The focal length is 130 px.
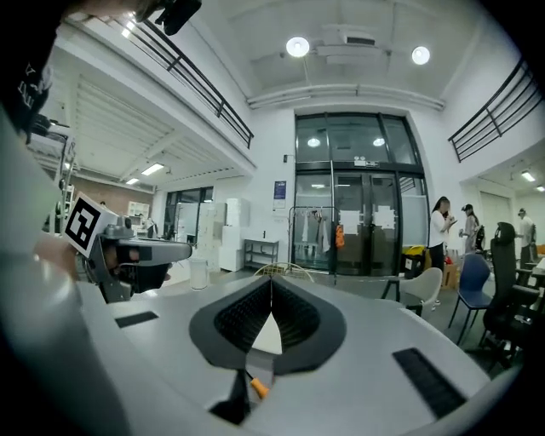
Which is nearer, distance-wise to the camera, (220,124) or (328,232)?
(220,124)

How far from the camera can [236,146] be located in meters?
2.35

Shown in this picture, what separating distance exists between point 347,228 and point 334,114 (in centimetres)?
326.1

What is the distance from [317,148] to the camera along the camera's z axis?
3.09 m

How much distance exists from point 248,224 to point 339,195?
2272mm

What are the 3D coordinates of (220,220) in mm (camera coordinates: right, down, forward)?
(-1279, 146, 2945)

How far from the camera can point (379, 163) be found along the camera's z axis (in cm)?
244.4

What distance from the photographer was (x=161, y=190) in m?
4.79

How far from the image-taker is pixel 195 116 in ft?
4.72

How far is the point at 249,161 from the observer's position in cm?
297.2

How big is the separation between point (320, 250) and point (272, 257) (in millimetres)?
1066

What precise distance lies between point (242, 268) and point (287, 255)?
3.617ft

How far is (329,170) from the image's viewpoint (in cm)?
287.7

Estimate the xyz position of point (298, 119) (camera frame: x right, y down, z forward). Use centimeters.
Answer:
(74.1, -286.9, 334.0)

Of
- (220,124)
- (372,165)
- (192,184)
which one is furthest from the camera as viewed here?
(192,184)

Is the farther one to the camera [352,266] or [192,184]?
[192,184]

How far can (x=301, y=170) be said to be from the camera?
3087mm

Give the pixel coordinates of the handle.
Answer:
[258, 387]
